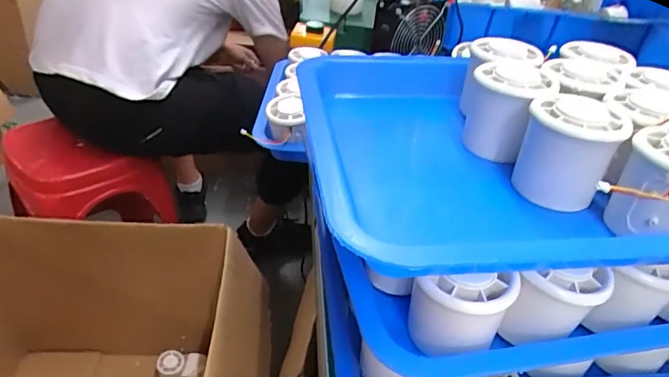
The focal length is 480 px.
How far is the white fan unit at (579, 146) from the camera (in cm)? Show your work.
Opposite edges: (587, 96), (557, 211)
Physical size ≈ 7.7 cm
Size in the image = √((587 - 557)² + (211 - 96)²) = 119 px
Depth = focal length · physical size / size in the image = 480 · 7.7 / 119 = 31.1 cm
